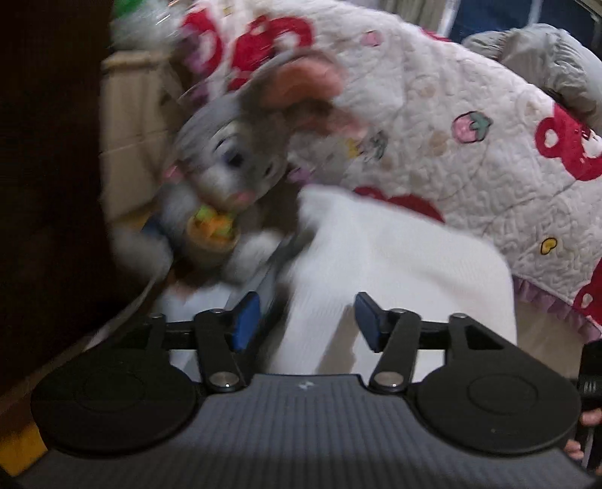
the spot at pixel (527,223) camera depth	41.6 cm
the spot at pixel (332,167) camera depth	42.8 cm
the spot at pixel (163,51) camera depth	40.6 cm
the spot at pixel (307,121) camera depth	39.9 cm
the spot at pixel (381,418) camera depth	4.9 cm
